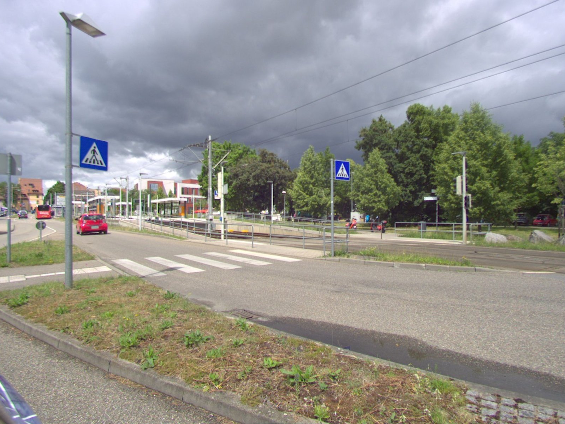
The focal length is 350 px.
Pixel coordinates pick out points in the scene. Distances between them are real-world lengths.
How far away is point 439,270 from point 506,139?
20191 millimetres

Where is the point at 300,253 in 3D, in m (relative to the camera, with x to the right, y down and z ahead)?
(0.65, 1.45, 12.72)

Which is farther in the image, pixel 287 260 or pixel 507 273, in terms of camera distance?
pixel 287 260

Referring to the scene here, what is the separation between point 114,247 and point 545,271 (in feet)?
52.2

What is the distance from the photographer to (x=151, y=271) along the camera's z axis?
9332mm

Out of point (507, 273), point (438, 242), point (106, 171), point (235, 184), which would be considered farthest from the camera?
point (235, 184)

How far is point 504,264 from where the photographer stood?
9.61 metres

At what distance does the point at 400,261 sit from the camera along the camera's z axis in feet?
31.1

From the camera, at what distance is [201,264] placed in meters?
10.5

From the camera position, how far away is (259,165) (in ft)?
150

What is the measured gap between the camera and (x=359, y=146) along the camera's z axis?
38.8 metres

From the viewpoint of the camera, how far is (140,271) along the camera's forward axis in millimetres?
9253

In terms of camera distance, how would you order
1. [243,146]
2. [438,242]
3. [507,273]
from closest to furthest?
[507,273] → [438,242] → [243,146]

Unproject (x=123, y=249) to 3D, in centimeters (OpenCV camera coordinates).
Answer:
(-693, 161, 1533)

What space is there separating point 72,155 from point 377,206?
2707cm

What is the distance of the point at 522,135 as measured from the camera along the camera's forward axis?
32.8 m

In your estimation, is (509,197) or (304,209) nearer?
(509,197)

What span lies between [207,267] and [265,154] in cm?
3848

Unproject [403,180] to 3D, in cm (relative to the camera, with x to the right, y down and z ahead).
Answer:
(1233, -308, 3589)

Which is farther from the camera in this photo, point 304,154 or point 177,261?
point 304,154

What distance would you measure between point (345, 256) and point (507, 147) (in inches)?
764

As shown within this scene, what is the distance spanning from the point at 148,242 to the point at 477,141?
75.5 ft

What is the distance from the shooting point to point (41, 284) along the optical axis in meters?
7.53
